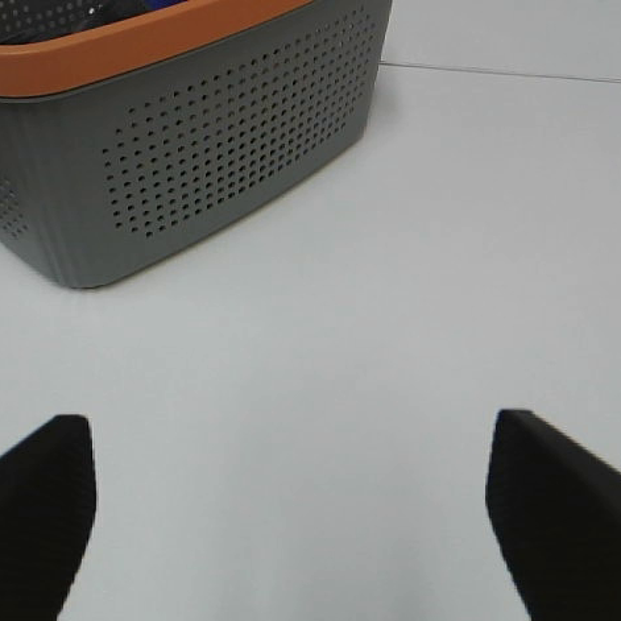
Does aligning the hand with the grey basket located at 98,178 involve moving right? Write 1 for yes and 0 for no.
0
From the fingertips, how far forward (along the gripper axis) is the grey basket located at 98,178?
That'd be 29.8 centimetres.
